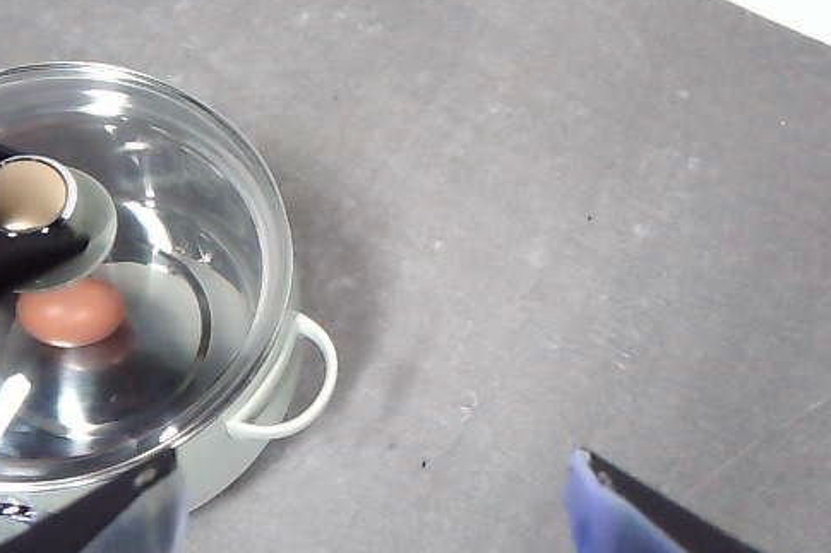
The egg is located 0.346 meters from the end effector's fingertips.
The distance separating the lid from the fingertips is 0.375 meters.
